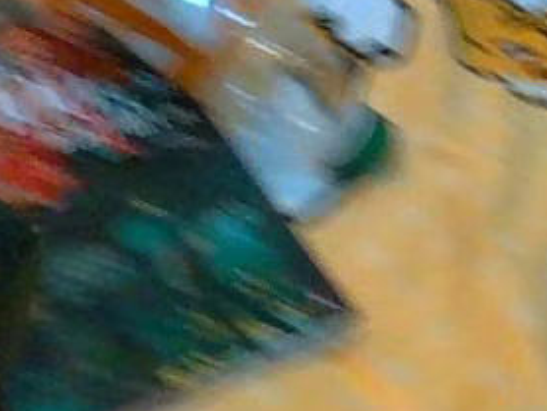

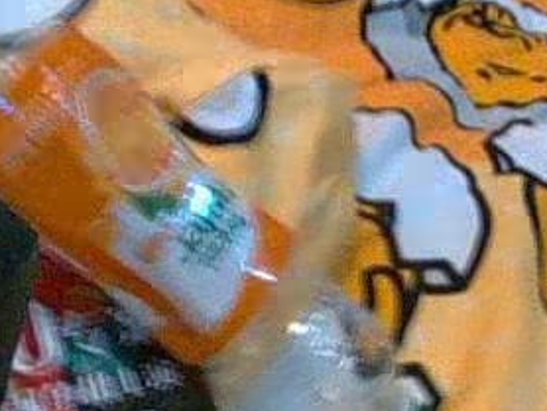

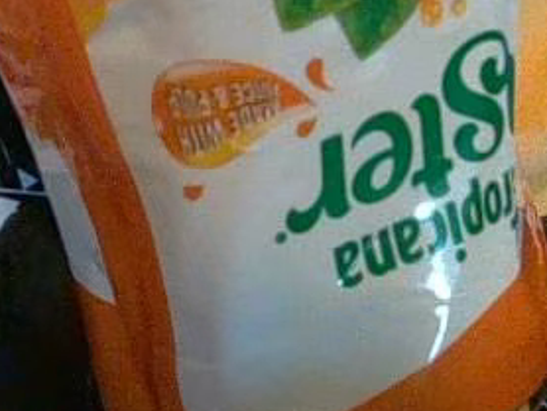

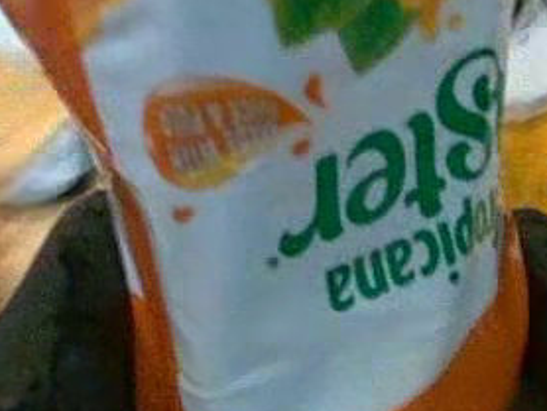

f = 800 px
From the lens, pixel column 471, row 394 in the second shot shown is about 290 mm away.
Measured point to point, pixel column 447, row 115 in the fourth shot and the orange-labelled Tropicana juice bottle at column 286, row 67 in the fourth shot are 14 mm apart.
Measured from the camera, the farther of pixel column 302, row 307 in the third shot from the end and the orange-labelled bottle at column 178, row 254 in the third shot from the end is pixel column 302, row 307 in the third shot from the end.
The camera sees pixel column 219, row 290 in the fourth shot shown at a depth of 61 mm.
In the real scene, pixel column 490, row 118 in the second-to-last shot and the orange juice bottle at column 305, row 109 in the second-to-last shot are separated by 16 mm, point to point.
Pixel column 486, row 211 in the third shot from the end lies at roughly 369 mm from the camera.
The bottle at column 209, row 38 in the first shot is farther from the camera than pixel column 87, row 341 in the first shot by 68 mm.
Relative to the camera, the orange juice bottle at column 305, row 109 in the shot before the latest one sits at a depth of 59 mm.
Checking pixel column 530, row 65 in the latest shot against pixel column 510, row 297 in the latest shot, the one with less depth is pixel column 510, row 297 in the latest shot.
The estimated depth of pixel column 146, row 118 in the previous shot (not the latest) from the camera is 59 mm.
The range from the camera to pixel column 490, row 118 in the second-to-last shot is 65 mm.
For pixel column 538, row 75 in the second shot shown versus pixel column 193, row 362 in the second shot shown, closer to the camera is pixel column 193, row 362 in the second shot shown.
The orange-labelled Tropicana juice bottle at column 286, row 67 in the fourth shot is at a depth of 57 mm.
